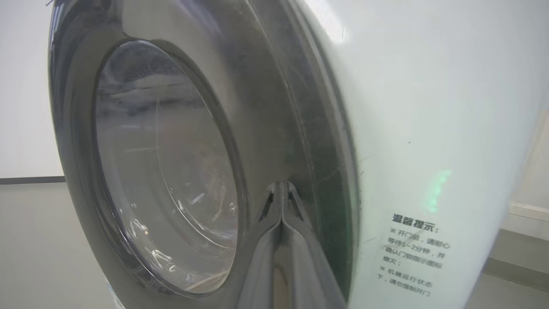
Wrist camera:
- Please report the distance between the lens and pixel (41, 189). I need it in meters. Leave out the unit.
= 1.103
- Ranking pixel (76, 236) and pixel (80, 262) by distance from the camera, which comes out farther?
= pixel (76, 236)
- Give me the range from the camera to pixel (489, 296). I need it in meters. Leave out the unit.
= 0.586
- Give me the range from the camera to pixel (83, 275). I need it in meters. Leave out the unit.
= 0.625
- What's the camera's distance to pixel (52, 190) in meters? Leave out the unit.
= 1.112
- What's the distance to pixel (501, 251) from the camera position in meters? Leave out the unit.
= 0.665
